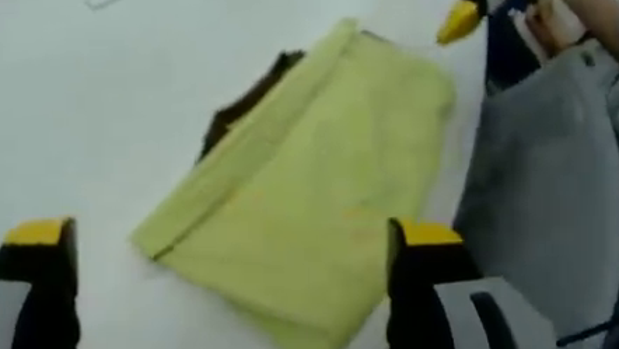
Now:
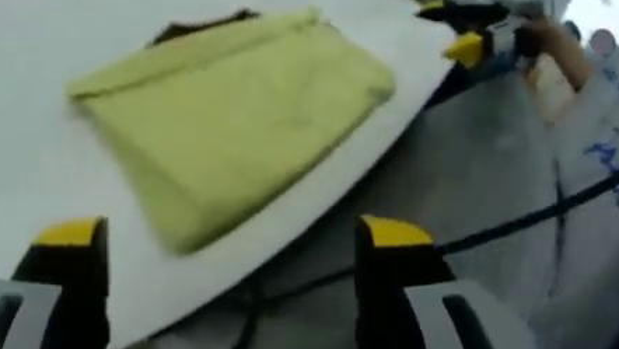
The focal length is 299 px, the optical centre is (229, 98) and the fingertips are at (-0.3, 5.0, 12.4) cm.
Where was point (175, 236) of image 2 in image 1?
out of view
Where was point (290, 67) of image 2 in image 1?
[356, 115]
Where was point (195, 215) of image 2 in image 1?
[327, 343]
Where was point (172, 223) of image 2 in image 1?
out of view
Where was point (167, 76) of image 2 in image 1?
[235, 190]
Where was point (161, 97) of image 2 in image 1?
[239, 217]
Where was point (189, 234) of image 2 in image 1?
out of view
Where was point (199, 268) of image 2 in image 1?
out of view
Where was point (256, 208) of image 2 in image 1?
[371, 309]
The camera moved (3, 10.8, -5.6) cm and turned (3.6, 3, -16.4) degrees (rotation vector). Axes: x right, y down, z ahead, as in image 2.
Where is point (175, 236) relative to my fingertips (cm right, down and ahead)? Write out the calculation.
Match in image 1: out of view, so can't triangulate
Depth by eye ≈ 18.7 cm
Right of the camera ≈ -3.7 cm
Down from the camera ≈ 9.4 cm
From the fingertips = (right, down, depth) - fingertips = (-3.7, 9.4, 18.7) - (-0.3, 5.0, 12.4) = (-3.4, 4.4, 6.3) cm
Between the fingers? no
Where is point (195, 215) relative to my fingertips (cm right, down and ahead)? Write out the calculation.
Match in image 1: (327, 343)
Lens distortion: too large to triangulate
Depth by eye ≈ 19.5 cm
Right of the camera ≈ -2.4 cm
Down from the camera ≈ 8.0 cm
From the fingertips = (right, down, depth) - fingertips = (-2.4, 8.0, 19.5) - (-0.3, 5.0, 12.4) = (-2.1, 3.0, 7.1) cm
Between the fingers? no
